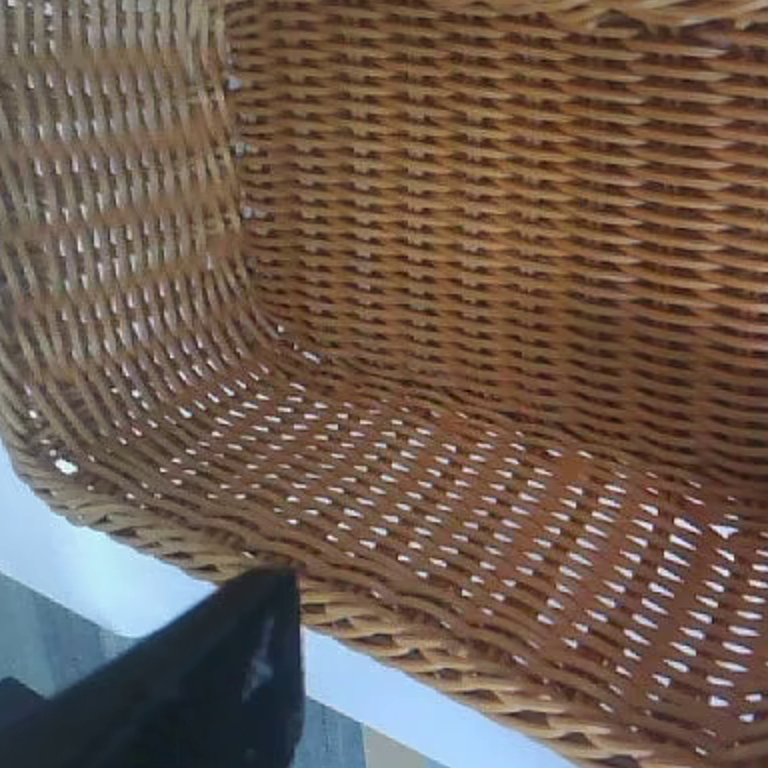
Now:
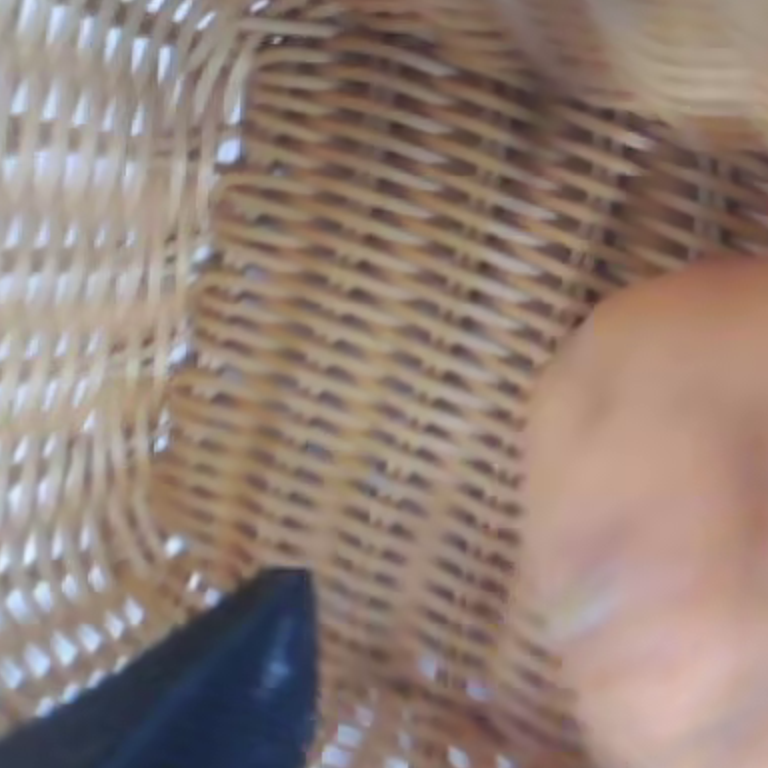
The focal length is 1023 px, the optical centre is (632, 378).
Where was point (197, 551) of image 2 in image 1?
[289, 327]
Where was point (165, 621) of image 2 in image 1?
[273, 369]
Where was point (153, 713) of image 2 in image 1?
on the gripper
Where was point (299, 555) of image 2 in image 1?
[327, 317]
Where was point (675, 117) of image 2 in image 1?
out of view
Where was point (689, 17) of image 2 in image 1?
out of view
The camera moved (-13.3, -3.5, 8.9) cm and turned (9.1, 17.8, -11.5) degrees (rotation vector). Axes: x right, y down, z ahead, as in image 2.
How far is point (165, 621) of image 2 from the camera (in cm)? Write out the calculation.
In image 1: (273, 369)
Lens distortion: small
With the camera's turn undone = (273, 369) rotated by (-9.1, -17.8, 11.5) degrees = (-151, 424)
Parallax in x = -151 − 165 = -316 px
Pixels from centre = -151 − 632 = -783 px
Depth = (focal length × move right − pixels from centre × move ahead) ÷ parallax = (1023 × (-13.3) − (-783) × 8.9) ÷ (-316) = (-13605.9 − (-6968.7)) ÷ (-316) = -6637.2 ÷ (-316) = 21.0 cm
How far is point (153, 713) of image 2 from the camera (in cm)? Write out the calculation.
In image 1: it moves with the camera, so can't triangulate
Depth by eye ≈ 8.5 cm
